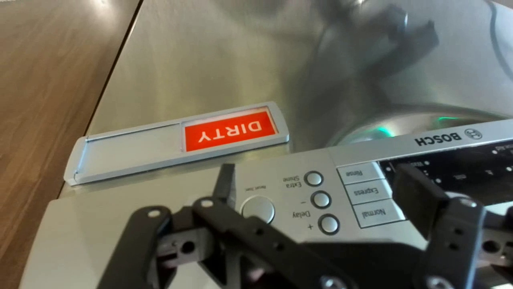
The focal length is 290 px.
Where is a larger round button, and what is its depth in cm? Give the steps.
Pixel: (259, 208)
Endpoints: (244, 204), (274, 212)
Span in the image = sqrt((274 - 244)**2 + (212 - 204)**2) = 31 px
Actual span ~ 2.1 cm
Depth = focal length * actual span / span in the image = 290 * 2.1 / 31 = 19.6 cm
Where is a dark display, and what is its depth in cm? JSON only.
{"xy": [473, 173], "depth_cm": 19.9}
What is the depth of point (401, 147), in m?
0.214
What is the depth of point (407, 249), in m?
0.092
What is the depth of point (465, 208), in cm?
11.1
